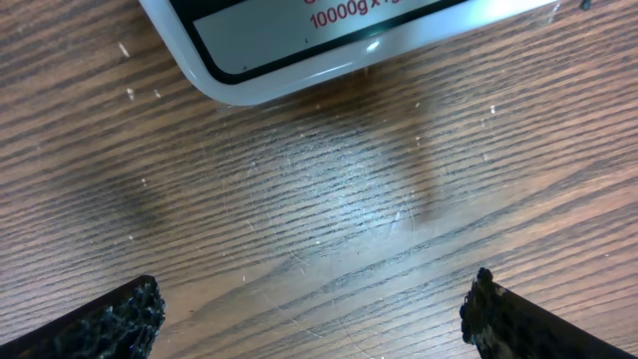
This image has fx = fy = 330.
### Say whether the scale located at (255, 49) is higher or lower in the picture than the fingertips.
Higher

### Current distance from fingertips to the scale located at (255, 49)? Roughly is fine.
Approximately 7 cm

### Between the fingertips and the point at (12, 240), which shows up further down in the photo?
The fingertips

